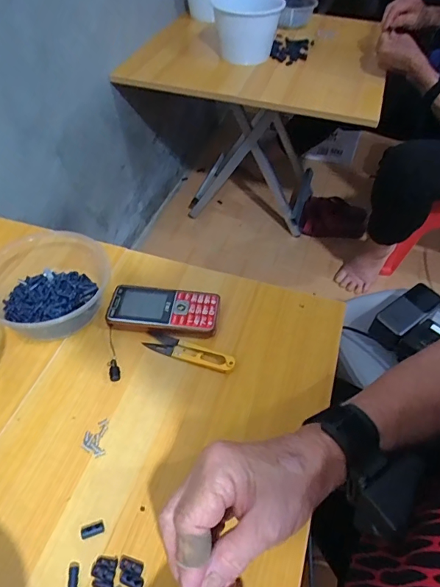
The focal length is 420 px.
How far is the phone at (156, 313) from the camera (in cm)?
49.9
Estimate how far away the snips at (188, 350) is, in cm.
47.0
